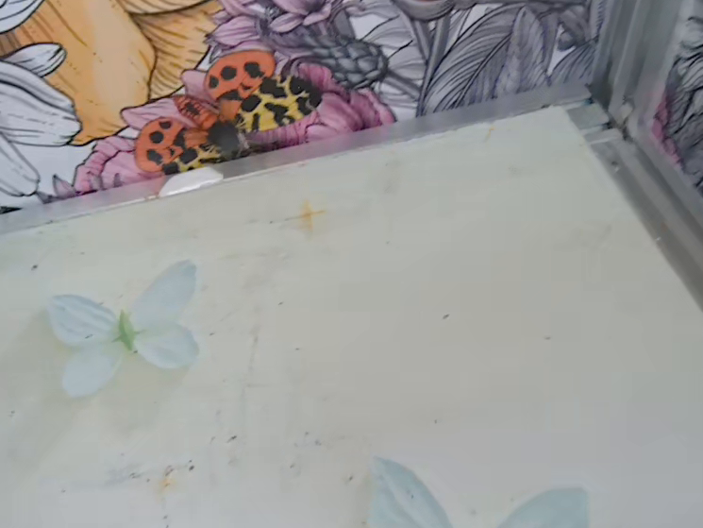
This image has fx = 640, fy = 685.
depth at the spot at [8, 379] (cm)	38
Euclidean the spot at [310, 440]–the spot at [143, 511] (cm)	10
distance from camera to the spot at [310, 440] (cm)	35
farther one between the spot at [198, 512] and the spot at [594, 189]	spot at [594, 189]
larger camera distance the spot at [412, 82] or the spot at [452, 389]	spot at [412, 82]
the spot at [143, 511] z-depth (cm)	32
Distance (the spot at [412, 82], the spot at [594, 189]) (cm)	16
